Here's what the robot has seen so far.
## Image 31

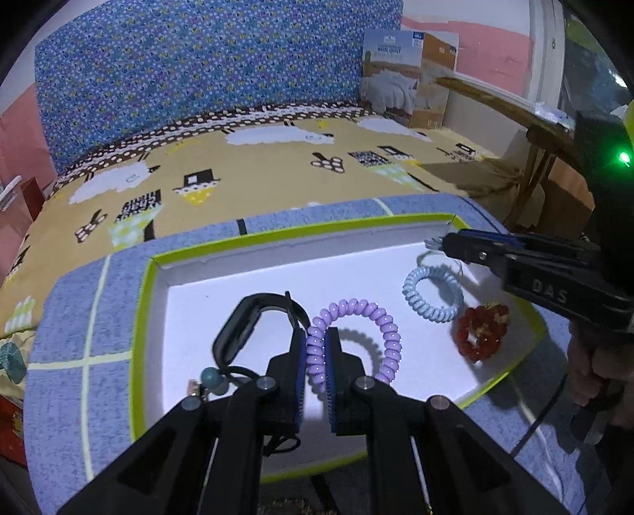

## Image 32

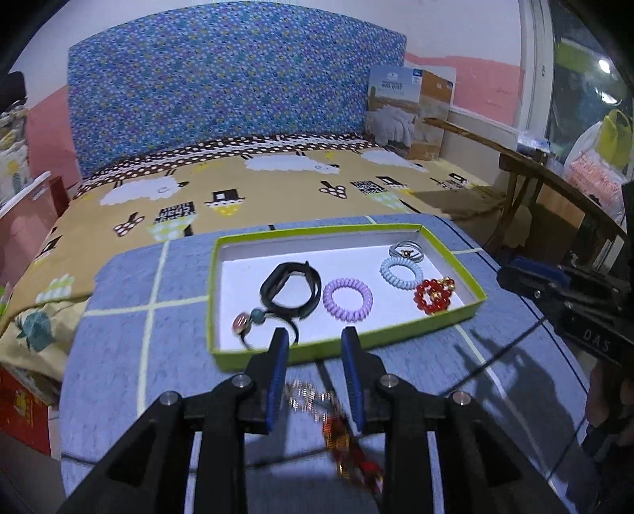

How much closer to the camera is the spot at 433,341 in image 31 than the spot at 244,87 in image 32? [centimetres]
77.2 centimetres

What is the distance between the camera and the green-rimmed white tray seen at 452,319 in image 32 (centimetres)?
22.0 centimetres

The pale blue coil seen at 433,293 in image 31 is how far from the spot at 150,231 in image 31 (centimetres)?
39.3 centimetres

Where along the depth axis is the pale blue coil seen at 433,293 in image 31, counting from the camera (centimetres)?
18.2 centimetres

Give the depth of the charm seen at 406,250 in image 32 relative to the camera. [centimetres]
30.5 centimetres

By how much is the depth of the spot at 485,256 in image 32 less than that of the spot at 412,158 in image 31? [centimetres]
26.9 centimetres

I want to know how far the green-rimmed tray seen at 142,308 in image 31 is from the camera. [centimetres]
12.9 centimetres

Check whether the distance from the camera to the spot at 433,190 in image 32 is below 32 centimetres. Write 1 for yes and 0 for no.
0

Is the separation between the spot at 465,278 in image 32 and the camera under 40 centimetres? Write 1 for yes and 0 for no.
1

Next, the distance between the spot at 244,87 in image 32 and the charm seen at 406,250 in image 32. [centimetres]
118.5 centimetres

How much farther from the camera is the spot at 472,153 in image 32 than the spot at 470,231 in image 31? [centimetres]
86.4 centimetres

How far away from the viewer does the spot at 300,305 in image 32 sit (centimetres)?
24.0 centimetres

